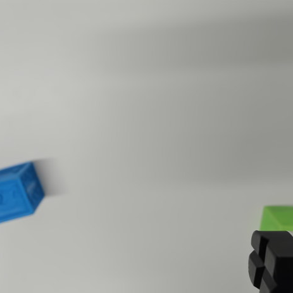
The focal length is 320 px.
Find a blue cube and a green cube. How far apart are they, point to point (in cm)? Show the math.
Blue cube: at (11, 193), depth ~ 38.7 cm
Green cube: at (289, 222), depth ~ 39.1 cm
Gap in the image plane ~ 33.8 cm
Depth gap = 39.1 - 38.7 = 0.4 cm
Straight-line distance = sqrt(gap in the image plane**2 + depth gap**2) = sqrt(33.8**2 + 0.4**2) = 33.8 cm
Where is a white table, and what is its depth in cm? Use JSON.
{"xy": [163, 126], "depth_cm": 40.8}
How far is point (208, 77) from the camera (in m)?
0.390
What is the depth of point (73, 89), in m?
0.397
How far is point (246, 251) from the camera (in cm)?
45.8
